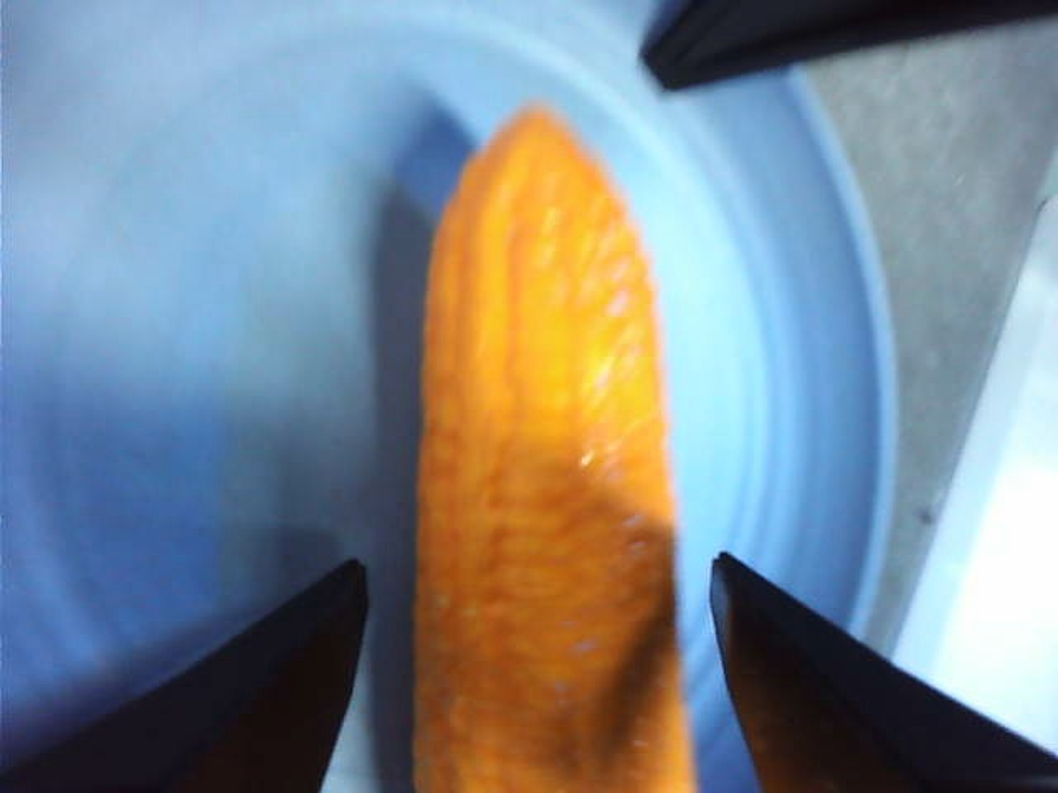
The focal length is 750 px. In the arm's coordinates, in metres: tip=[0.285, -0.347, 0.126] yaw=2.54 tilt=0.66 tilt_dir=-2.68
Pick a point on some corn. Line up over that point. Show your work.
Corn: pixel (549, 689)
Spot straight below the gripper: (547, 577)
Offset right in the picture ≈ -0.002 m
Offset up in the picture ≈ -0.017 m
Picture right, in the arm's axes = (cos(yaw), sin(yaw)) = (cos(2.54), sin(2.54)) = (-0.824, 0.566)
Picture up, in the arm's axes = (-sin(yaw), cos(yaw)) = (-0.566, -0.824)
Move = offset right × picture right + offset up × picture up = -0.002 × (-0.824, 0.566) + (-0.017) × (-0.566, -0.824) = (0.011, 0.013) m
Target = tip + move = (0.285, -0.347) + (0.011, 0.013) = (0.296, -0.334) m
Length of the move = √(0.011² + 0.013²) = 0.017 m
Already lined up (within 0.02 m)? 0.017 < 0.02, so yes
